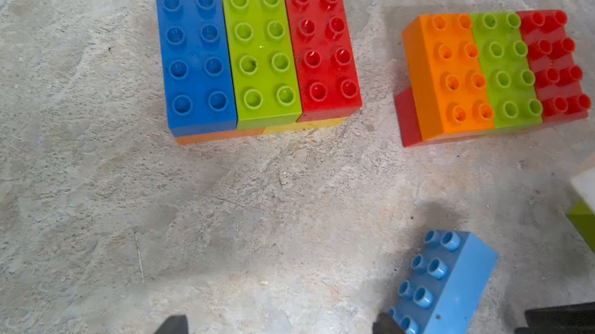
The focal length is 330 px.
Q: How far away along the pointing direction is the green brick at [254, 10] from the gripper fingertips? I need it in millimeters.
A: Approx. 113mm
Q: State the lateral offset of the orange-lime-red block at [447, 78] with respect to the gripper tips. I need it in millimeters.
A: 88mm to the right
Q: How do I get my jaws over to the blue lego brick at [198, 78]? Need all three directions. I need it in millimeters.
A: 38mm to the left, 40mm up, 88mm forward
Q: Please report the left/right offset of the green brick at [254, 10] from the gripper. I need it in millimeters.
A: 13mm to the left
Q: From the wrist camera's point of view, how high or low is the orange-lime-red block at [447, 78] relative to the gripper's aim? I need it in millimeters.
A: 34mm up
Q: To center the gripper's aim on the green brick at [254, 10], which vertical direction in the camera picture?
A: Up
